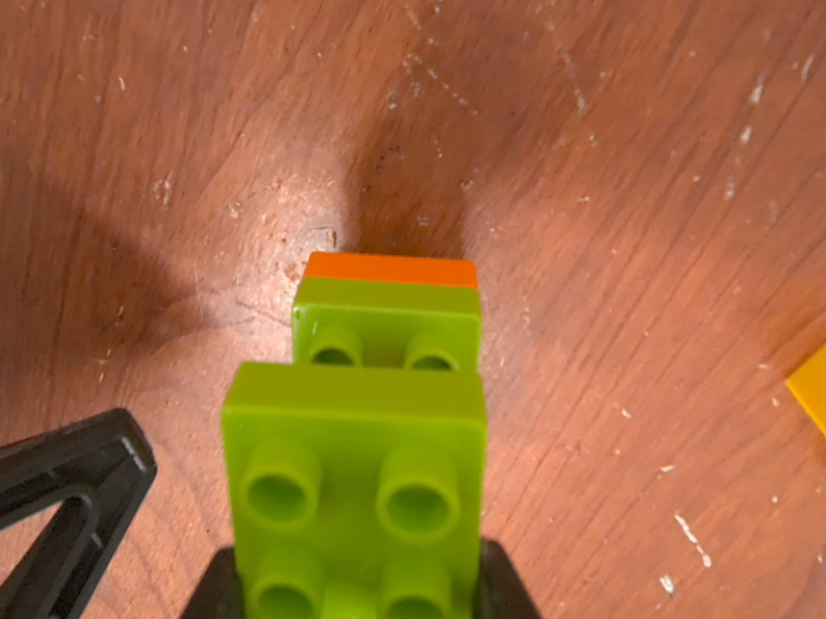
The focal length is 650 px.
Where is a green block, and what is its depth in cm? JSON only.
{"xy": [355, 450], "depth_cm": 7.7}
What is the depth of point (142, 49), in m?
0.133
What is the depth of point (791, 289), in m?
0.138
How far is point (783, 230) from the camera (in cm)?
13.4
